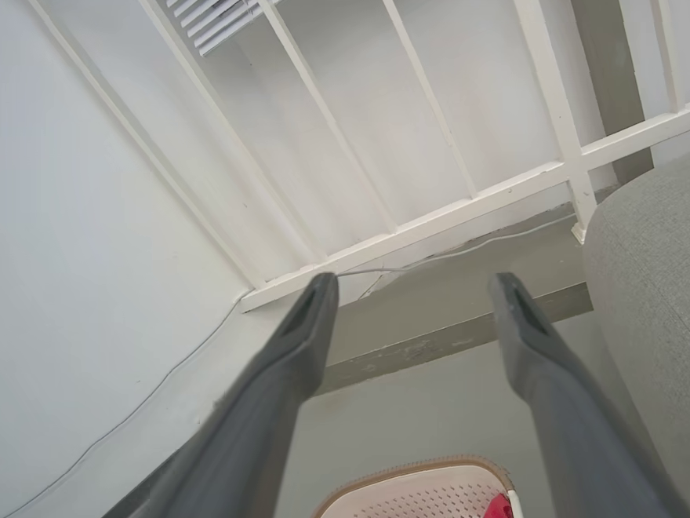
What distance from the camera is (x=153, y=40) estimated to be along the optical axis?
88.4cm

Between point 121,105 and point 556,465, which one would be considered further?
point 121,105

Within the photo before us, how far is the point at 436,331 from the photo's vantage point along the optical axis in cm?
79.0

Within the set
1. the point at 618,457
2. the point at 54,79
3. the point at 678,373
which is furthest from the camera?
the point at 54,79

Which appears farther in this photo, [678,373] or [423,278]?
[423,278]

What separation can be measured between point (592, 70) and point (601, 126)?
14.5 centimetres

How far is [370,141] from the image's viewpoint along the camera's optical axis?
100.9 cm

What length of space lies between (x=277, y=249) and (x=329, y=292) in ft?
3.230

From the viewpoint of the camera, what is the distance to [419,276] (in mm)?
1018

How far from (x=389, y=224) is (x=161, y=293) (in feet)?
1.826

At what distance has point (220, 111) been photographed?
0.788m

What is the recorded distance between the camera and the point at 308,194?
1099mm

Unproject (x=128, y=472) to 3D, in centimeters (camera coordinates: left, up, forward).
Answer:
(51.3, -50.9, 98.5)

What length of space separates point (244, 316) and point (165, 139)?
46.5 centimetres

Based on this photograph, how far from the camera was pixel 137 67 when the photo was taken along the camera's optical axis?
34.60 inches

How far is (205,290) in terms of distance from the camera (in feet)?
3.295

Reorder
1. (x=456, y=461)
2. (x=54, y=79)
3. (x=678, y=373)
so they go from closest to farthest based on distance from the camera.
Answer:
(x=678, y=373) → (x=456, y=461) → (x=54, y=79)

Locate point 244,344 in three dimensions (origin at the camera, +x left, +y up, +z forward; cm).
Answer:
(26.0, -22.8, 106.6)

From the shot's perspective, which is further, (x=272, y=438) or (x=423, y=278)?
(x=423, y=278)

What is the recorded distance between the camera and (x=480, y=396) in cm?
68.0

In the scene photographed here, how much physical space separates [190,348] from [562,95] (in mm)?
995

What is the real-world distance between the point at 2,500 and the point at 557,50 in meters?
1.569

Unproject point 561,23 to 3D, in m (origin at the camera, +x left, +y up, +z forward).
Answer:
(-0.486, 0.531, 0.787)
